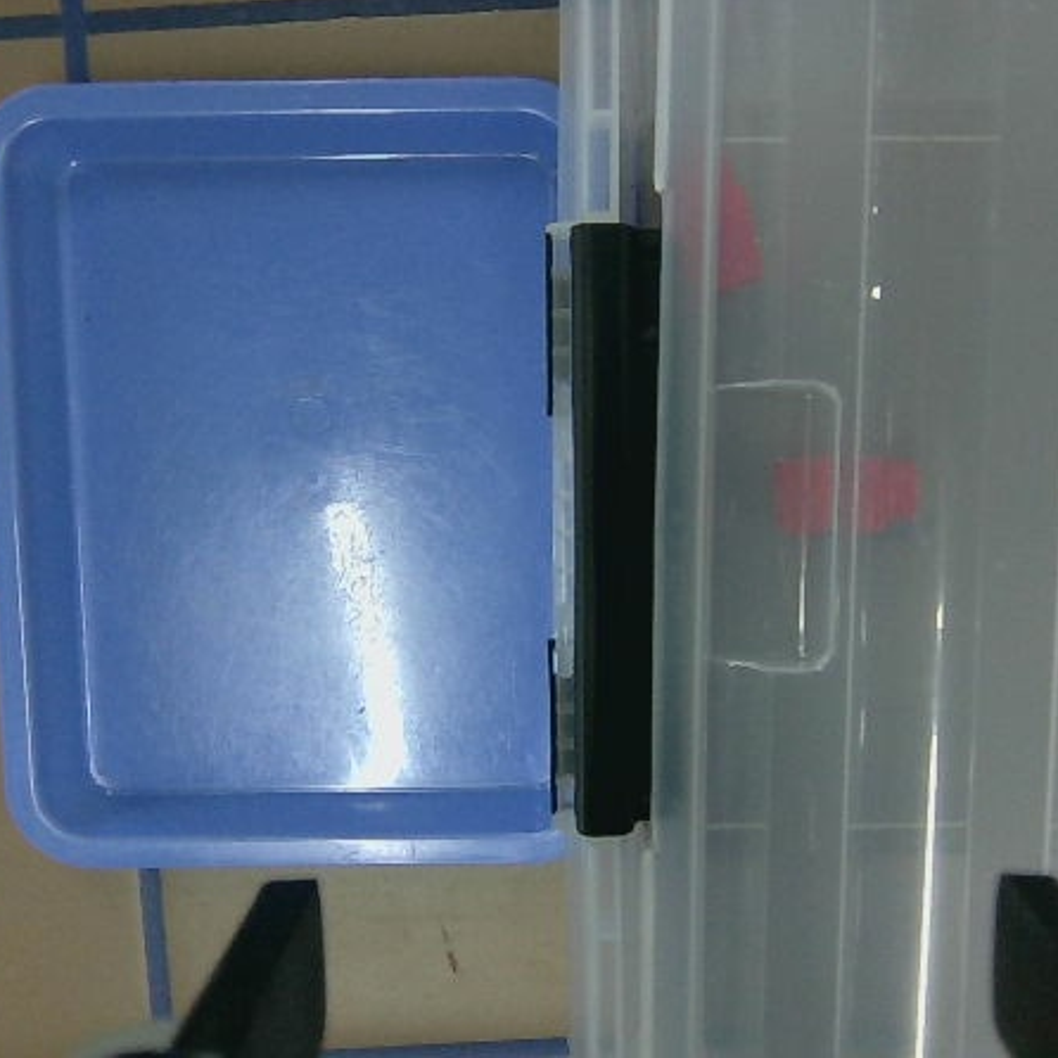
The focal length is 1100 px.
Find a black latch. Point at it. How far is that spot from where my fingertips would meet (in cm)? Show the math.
Where the fingertips would meet: at (664, 887), depth ~ 16.0 cm
Black latch: at (613, 525), depth ~ 31.8 cm
Ahead = object depth - fingertip depth = 31.8 - 16.0 = 15.8 cm
Right of the fingertips ~ -0.3 cm
Down from the fingertips ~ -4.8 cm
Distance = sqrt(ahead**2 + right**2 + down**2) = sqrt(15.8**2 + (-0.3)**2 + (-4.8)**2) = 16.5 cm
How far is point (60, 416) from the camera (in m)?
0.48
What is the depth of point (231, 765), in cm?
50.1
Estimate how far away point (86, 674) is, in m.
0.50
